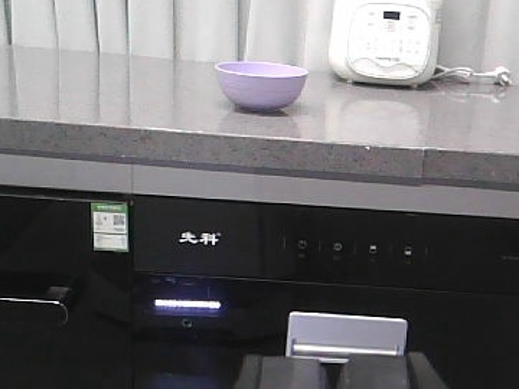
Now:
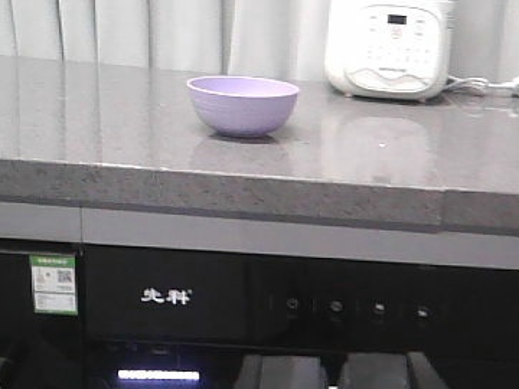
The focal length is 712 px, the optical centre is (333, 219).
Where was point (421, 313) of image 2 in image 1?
[407, 252]
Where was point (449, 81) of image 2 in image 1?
[437, 70]
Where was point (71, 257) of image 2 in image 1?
[124, 204]
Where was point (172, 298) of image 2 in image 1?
[204, 240]
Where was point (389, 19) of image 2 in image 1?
[385, 15]
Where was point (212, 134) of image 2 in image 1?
[235, 109]
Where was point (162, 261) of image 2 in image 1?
[196, 209]
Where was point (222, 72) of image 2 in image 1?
[241, 61]
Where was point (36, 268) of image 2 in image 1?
[96, 213]
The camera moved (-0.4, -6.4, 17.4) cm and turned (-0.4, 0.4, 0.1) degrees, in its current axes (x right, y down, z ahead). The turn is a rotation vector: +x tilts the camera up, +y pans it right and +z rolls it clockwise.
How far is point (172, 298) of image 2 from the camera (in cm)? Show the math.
In image 1: (204, 240)
Lens distortion: small
Without the rotation = (204, 240) rotated by (0.4, -0.4, -0.1) degrees = (199, 235)
Parallax in y = 235 - 298 = -63 px
Pixels from centre = 235 - 219 = 16 px
Depth = (focal length * move down - pixels from centre * move ahead) / parallax = (712 * (-6.4) - 16 * 17.4) / (-63) = (-4556.8 - 278.4) / (-63) = -4835.2 / (-63) = 76.7 cm
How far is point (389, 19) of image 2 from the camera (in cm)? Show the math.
In image 1: (385, 15)
Lens distortion: small
Without the rotation = (385, 15) rotated by (0.4, -0.4, -0.1) degrees = (380, 10)
Parallax in x = 380 - 389 = -9 px, too small to triangulate
Depth: about 110.6 cm
